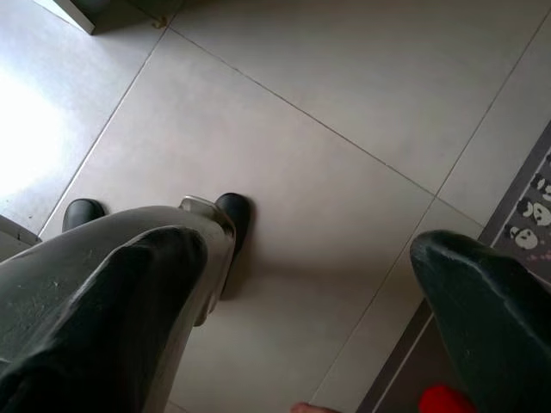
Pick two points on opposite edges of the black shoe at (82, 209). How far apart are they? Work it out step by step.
Physical size ≈ 6.7 cm
Endpoints: (63, 218), (99, 203)
Size in pixels = √((99 − 63)² + (218 − 203)²) = 39 px
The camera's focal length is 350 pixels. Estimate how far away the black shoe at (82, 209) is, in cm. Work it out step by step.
Distance from the camera = focal length × physical size ÷ size in pixels = 350 × 6.7 ÷ 39 = 60.1 cm
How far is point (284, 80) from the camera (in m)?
0.63
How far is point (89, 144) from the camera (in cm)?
61.8
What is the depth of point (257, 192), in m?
0.63
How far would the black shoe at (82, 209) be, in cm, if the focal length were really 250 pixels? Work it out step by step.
Distance from the camera = focal length × physical size ÷ size in pixels = 250 × 6.7 ÷ 39 = 42.9 cm
